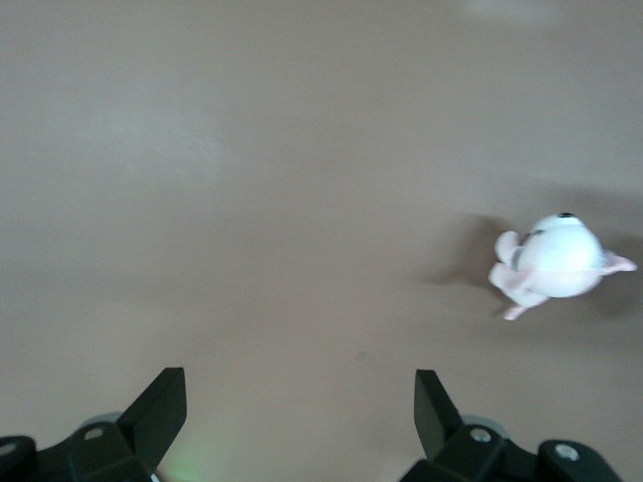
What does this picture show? A small pale pink-and-white plush toy lies on a plain greyish-beige surface, with two black gripper fingers reaching in from the bottom edge.
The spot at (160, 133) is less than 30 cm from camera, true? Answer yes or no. No.
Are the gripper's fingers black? Yes, they are black.
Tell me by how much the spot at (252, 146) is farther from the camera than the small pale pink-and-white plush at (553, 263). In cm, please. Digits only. 13.1
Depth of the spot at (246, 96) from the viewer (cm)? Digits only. 61.8
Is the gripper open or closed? The gripper is open.
